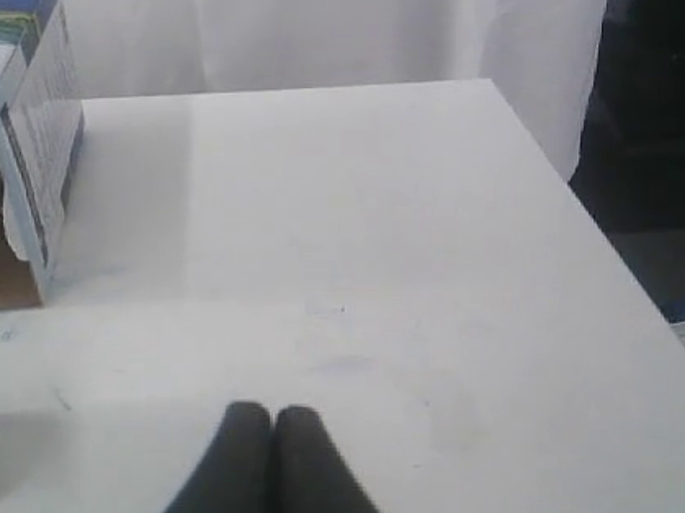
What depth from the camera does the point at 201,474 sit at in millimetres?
92

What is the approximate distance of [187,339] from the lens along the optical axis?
0.46 meters

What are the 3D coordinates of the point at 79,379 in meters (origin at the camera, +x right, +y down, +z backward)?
(-0.143, 0.067, -0.430)

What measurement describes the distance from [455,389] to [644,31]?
1.83m

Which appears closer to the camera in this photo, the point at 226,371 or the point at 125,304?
the point at 226,371

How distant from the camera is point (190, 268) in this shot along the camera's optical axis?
51.0cm

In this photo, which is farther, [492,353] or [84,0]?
[84,0]

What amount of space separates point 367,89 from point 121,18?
0.789 feet

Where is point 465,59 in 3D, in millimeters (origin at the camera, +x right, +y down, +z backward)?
(120, -194, -810)

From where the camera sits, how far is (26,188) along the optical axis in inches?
17.76

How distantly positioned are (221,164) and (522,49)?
13.43 inches

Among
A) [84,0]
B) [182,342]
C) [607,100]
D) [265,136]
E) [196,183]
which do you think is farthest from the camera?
[607,100]

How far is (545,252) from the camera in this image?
0.54 meters

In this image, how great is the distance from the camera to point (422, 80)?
827 millimetres

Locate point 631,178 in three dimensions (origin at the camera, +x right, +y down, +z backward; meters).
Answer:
(0.621, -0.168, -1.812)

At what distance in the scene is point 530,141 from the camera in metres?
0.66

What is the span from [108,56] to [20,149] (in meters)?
0.34

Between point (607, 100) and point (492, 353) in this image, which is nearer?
point (492, 353)

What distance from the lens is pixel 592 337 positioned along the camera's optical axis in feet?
1.55

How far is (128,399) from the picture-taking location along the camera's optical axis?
0.42 metres

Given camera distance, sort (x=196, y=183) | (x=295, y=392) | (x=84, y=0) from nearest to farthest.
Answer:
(x=295, y=392)
(x=196, y=183)
(x=84, y=0)

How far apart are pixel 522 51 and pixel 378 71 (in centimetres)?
13.7

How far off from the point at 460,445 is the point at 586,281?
161 millimetres
